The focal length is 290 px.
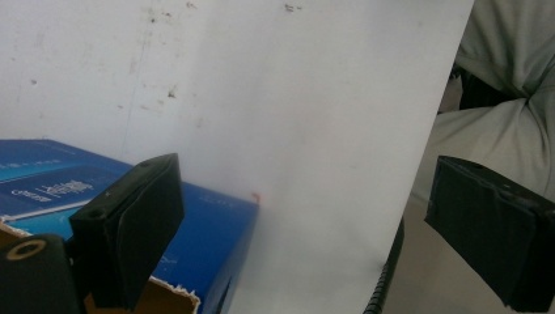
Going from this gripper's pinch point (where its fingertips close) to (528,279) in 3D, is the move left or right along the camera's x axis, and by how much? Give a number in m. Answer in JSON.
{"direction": "right", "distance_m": 0.047}

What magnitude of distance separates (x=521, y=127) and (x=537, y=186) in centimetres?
8.1

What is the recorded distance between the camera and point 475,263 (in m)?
0.078

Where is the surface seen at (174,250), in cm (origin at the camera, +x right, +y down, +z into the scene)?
(-6.3, 5.6, 17.2)

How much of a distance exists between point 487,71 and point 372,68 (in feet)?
0.941

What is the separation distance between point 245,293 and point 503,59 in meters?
0.468

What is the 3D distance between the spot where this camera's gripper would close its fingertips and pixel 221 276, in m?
0.101

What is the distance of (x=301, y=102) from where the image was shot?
0.279 meters

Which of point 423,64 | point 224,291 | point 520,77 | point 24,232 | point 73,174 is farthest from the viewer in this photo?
point 520,77

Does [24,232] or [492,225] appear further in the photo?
[24,232]

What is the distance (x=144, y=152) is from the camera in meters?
0.299

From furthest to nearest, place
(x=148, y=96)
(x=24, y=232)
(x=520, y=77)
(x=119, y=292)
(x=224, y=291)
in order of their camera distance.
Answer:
(x=520, y=77) → (x=148, y=96) → (x=224, y=291) → (x=24, y=232) → (x=119, y=292)

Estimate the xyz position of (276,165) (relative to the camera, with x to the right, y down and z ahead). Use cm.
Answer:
(-0.2, 0.8, 28.8)

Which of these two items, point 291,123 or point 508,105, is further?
point 508,105

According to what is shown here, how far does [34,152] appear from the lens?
0.250 m

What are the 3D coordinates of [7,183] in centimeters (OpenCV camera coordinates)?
(-17.0, 1.7, 17.7)

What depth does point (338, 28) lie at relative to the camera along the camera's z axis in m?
0.270

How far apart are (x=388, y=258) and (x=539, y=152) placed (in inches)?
10.68

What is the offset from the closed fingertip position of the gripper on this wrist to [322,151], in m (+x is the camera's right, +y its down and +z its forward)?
(0.034, -0.014, 0.168)

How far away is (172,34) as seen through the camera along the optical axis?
284 millimetres

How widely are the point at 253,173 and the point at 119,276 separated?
8.92 inches

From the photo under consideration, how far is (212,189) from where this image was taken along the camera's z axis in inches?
11.66

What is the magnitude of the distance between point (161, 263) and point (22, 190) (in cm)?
10.3

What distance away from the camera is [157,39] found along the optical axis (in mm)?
286

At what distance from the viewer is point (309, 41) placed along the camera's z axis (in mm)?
273

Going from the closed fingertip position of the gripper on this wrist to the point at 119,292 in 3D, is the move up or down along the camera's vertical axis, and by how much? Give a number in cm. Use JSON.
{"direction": "down", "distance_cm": 2.4}

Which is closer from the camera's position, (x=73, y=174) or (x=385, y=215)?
(x=73, y=174)
